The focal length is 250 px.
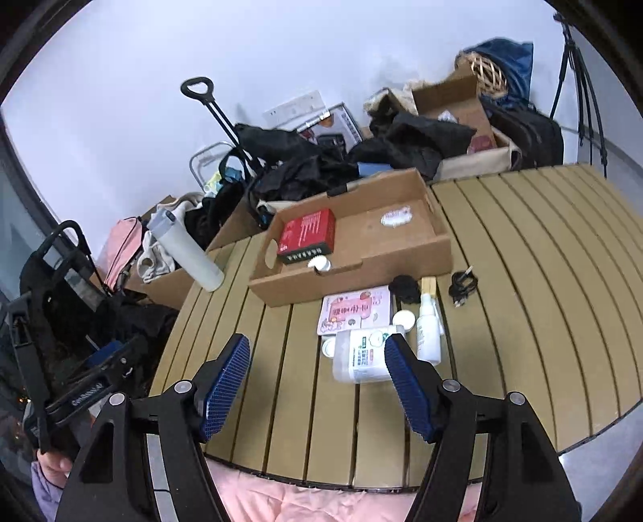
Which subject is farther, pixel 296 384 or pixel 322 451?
pixel 296 384

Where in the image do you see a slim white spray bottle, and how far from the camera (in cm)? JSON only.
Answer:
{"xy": [427, 329], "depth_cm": 26.2}

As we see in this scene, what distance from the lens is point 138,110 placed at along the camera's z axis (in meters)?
0.800

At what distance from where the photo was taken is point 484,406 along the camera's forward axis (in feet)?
0.201

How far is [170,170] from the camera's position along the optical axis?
1067 millimetres

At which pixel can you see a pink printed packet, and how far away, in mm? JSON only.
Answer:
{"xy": [356, 309], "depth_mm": 338}

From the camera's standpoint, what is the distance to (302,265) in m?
0.469

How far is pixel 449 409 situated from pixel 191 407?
0.082m

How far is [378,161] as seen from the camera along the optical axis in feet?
2.362

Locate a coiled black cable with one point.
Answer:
[462,286]

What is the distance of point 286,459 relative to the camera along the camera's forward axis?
9.48 inches

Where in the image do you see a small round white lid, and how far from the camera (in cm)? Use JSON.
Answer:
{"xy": [404, 320], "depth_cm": 30.0}

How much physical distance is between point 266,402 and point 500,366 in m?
0.308

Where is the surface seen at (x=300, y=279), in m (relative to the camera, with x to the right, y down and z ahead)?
(-0.025, 0.010, 0.364)

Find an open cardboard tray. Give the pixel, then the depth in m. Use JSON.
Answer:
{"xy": [354, 277], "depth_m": 0.349}

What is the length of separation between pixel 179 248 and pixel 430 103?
27.88 inches

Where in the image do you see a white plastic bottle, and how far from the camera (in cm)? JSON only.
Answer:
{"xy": [362, 357], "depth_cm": 25.7}

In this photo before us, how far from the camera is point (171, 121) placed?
0.873m

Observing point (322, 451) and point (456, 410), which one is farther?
point (322, 451)

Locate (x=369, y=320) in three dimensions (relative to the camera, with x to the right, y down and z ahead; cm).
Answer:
(6.8, 6.3, 31.5)

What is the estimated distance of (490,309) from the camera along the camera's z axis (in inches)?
10.27

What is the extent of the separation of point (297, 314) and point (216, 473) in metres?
0.293

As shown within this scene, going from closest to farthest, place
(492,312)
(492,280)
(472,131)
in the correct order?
(492,312), (492,280), (472,131)
